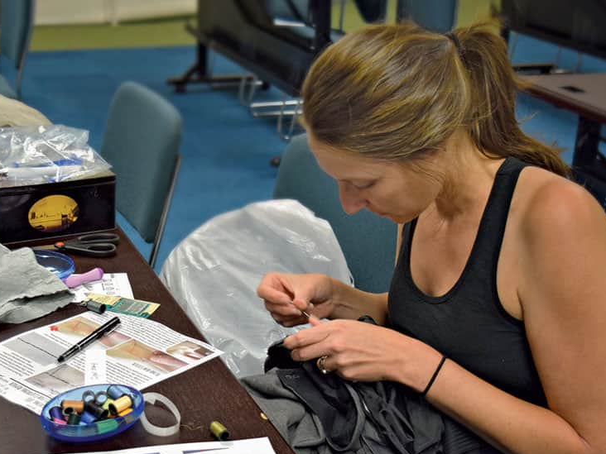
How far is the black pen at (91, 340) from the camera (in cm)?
134.6
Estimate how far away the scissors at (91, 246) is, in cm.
167.5
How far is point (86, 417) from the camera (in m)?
1.114
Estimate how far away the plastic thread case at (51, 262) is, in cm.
158.1
